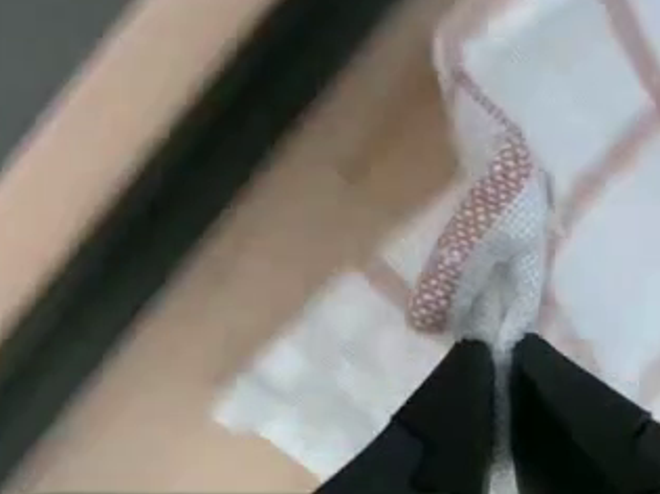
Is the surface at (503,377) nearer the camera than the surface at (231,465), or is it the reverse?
The surface at (503,377).
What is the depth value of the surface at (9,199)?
0.167 meters.
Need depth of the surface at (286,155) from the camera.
0.171 meters.
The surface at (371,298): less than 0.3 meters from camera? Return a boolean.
True
